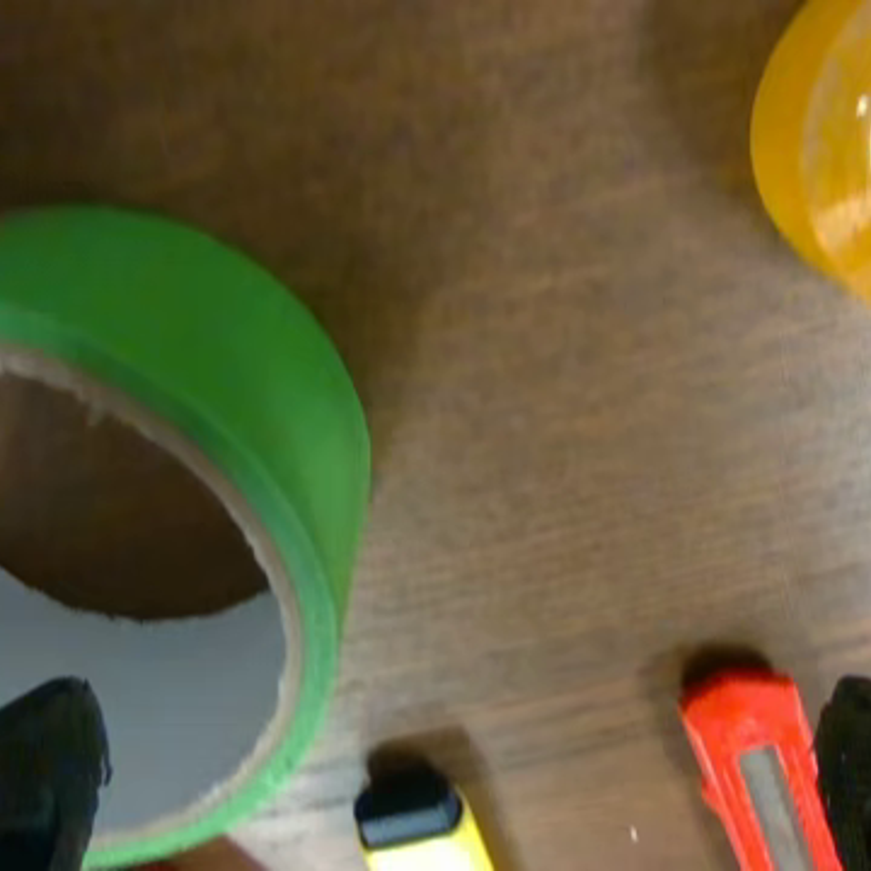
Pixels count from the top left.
Input: how far is the yellow highlighter in front of gripper along the direction its pointing
I need it in inches. Number only.
Output: 1.7
Input: I want to point straight at the yellow highlighter. In my camera view, up or down?
Output: down
Input: Which way, and how far, should the hand shift sideways to be centered on the yellow highlighter? I need it in inches. Number only. Count right as positive.
Output: -0.4
Input: Which way should you move, and how far in each direction, so you point directly at the green tape roll? I need it in inches. Number only. Positive means right and up.
Output: -1.7, 1.9
Input: If the hand keeps moving straight where it points, how far until the fingertips are level with the green tape roll? I need it in inches. Number only.
Output: 0.7
